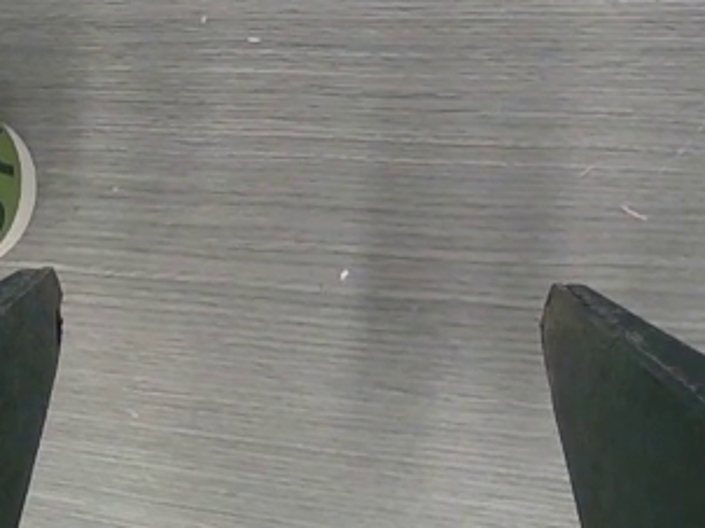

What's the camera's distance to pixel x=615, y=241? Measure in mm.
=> From where the picture was taken, pixel x=615, y=241 is about 291 mm away.
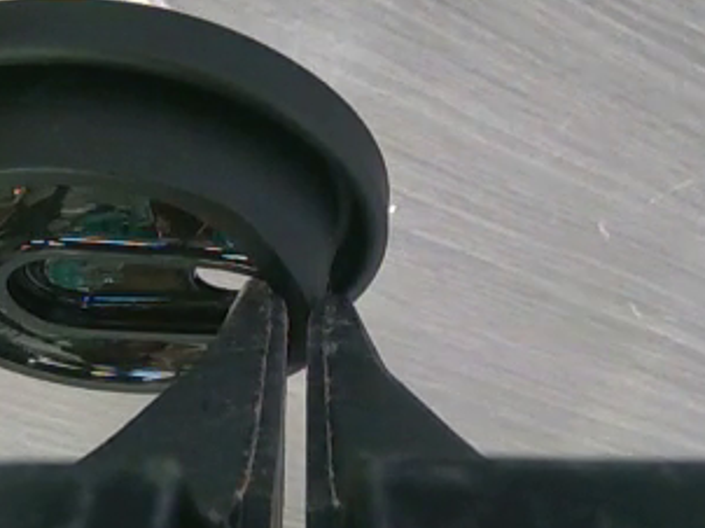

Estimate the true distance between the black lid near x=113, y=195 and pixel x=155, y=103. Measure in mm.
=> A string stretched from the black lid near x=113, y=195 to pixel x=155, y=103 would measure 16 mm.
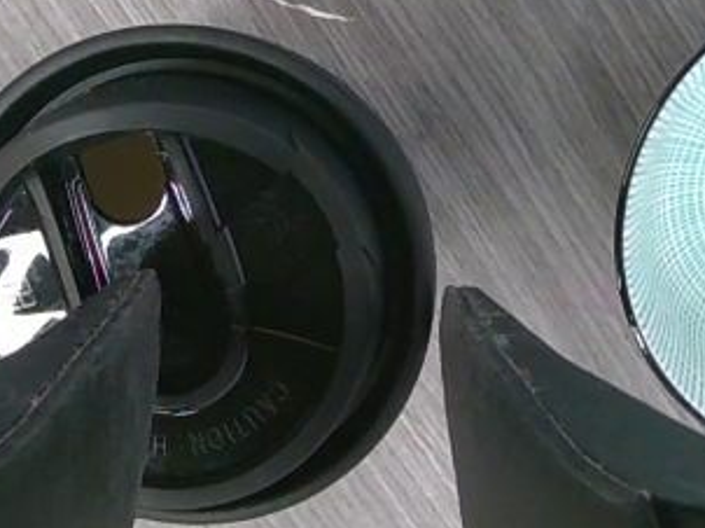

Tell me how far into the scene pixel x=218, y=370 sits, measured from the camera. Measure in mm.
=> The scene depth at pixel x=218, y=370 is 149 mm.
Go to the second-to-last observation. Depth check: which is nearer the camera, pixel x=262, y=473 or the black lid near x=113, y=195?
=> Of the two, pixel x=262, y=473 and the black lid near x=113, y=195, the one nearest the camera is pixel x=262, y=473.
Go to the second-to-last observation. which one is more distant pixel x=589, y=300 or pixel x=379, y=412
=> Between pixel x=589, y=300 and pixel x=379, y=412, the object deeper in the scene is pixel x=589, y=300.
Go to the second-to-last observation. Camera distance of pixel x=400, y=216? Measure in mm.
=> Pixel x=400, y=216 has a depth from the camera of 365 mm.
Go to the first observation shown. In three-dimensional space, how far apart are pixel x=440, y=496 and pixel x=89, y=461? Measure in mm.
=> The segment joining pixel x=440, y=496 and pixel x=89, y=461 has a length of 126 mm.
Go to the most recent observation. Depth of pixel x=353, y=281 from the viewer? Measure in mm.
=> The distance from the camera to pixel x=353, y=281 is 144 mm.
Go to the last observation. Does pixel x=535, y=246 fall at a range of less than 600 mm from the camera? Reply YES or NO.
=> YES.
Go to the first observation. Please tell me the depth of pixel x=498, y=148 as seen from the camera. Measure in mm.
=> From the look of it, pixel x=498, y=148 is 301 mm from the camera.
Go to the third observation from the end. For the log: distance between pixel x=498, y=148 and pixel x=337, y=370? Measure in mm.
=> Pixel x=498, y=148 and pixel x=337, y=370 are 91 mm apart.
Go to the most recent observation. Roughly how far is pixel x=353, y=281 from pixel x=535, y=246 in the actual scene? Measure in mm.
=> A string stretched from pixel x=353, y=281 to pixel x=535, y=246 would measure 129 mm.
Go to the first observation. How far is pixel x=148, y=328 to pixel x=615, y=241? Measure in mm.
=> The Euclidean distance from pixel x=148, y=328 to pixel x=615, y=241 measures 163 mm.
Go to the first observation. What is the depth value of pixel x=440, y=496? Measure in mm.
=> The scene depth at pixel x=440, y=496 is 301 mm.
